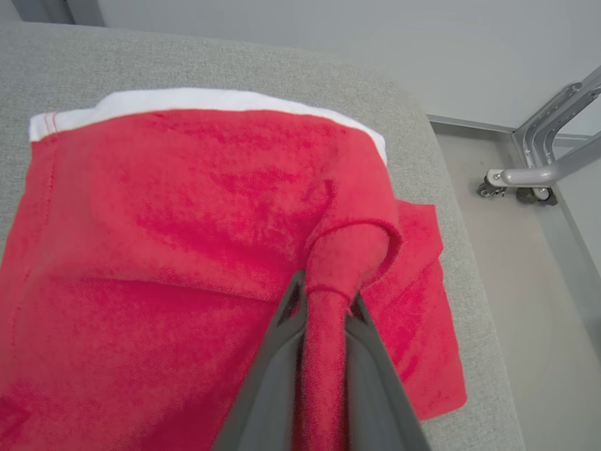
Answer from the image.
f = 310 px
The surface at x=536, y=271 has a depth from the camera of 688 mm.
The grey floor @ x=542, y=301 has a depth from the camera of 654 mm.
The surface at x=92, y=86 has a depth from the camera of 251 mm.
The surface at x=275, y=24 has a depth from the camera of 525 mm.
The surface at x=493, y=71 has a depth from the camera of 635 mm.
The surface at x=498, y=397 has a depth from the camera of 202 mm.
